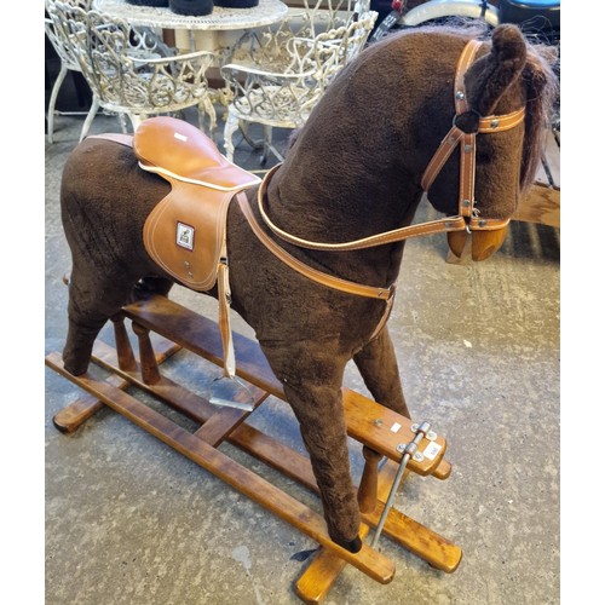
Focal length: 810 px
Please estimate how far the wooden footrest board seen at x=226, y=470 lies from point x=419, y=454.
0.46 m
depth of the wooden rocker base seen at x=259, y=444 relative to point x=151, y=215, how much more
0.36 m
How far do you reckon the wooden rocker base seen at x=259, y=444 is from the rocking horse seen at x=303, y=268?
0.65 m
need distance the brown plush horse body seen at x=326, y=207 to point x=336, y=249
0.08 m
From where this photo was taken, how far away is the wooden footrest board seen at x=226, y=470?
1.79 m
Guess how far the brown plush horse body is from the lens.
1.38 m
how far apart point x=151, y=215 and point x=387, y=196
0.49 m
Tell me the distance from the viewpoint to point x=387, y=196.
1.35 m
